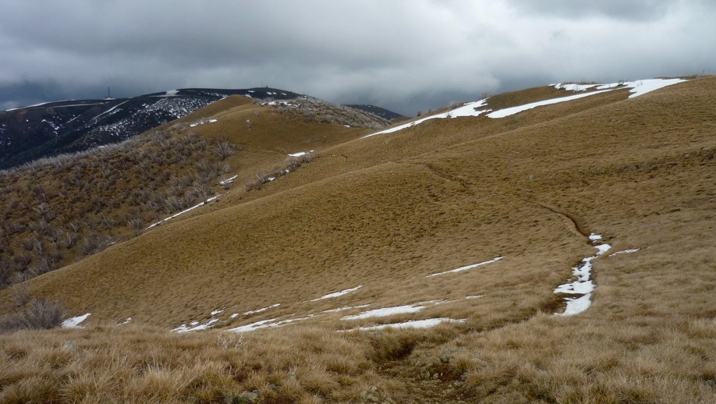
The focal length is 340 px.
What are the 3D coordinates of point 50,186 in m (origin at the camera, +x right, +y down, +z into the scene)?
(-52.57, -2.60, 56.96)

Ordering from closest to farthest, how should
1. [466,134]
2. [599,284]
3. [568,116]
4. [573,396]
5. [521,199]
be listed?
[573,396]
[599,284]
[521,199]
[568,116]
[466,134]

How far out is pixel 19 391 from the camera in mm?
3797

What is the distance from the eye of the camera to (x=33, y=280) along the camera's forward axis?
32.6 m

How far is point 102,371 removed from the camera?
4366mm

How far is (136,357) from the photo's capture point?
5.12 metres

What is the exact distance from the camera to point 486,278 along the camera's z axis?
14515 mm

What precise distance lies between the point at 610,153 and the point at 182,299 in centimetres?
3415

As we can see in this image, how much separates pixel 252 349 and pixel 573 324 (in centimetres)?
745

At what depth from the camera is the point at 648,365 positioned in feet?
17.4

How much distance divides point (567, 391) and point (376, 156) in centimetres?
4293

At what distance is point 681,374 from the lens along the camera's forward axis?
5180 mm

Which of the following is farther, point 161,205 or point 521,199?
point 161,205

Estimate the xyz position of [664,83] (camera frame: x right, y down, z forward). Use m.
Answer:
(37.92, -14.69, 43.95)

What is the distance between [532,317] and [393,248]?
1503cm

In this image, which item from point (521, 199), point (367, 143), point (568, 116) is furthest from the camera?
point (367, 143)

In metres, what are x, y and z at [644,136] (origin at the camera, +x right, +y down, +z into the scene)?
(23.46, -5.36, 29.04)

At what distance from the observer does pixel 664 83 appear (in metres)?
43.9

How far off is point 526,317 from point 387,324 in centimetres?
380

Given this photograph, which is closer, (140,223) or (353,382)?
(353,382)

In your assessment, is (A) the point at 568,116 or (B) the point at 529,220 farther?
(A) the point at 568,116

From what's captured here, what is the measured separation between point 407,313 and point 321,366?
582cm

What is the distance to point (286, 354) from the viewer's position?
6.02 metres
